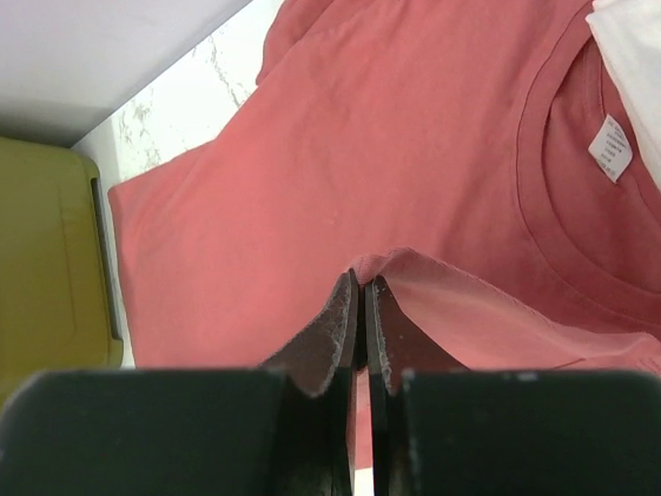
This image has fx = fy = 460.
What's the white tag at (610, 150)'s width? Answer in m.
0.021 m
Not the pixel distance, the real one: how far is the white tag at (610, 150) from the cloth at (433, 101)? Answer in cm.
13.2 cm
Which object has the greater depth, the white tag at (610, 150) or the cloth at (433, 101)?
the cloth
